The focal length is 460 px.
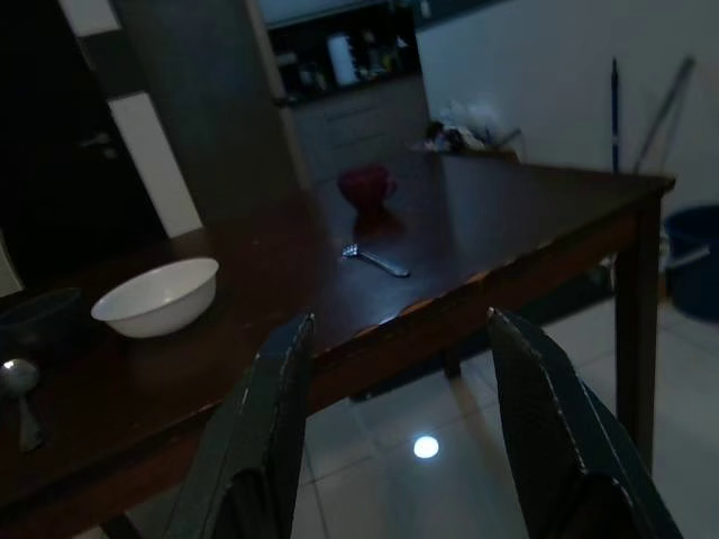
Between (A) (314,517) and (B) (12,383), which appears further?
(A) (314,517)

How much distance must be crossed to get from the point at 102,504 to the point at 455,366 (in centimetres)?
104.0

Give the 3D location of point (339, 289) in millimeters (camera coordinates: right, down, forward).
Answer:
(-28, 21, 540)

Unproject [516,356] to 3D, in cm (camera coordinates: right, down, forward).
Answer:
(3.1, 1.7, 9.3)

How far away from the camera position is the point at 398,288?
503mm

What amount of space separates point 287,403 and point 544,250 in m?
0.47

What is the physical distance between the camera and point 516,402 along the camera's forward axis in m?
0.09

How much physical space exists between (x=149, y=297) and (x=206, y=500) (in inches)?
23.19

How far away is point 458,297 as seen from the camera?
0.47 metres

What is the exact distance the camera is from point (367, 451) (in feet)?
3.68

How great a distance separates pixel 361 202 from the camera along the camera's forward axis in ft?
2.58

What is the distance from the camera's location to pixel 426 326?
458 mm

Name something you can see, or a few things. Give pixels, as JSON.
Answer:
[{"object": "white bowl", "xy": [158, 297]}]

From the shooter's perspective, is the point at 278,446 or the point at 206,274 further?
the point at 206,274

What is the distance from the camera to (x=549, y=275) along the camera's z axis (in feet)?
1.67

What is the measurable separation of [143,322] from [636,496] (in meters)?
0.52

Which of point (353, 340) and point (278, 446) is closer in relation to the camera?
point (278, 446)

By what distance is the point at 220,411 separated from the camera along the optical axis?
0.08 metres
